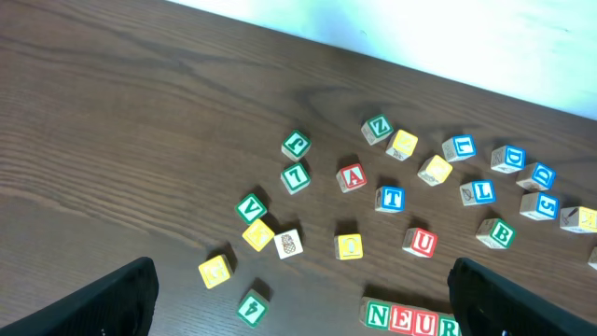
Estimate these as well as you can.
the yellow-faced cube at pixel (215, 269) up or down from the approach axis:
down
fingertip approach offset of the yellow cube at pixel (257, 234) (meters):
0.235
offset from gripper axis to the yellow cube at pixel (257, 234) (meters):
left by 0.054, down by 0.171
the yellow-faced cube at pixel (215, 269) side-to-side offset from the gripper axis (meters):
left by 0.104
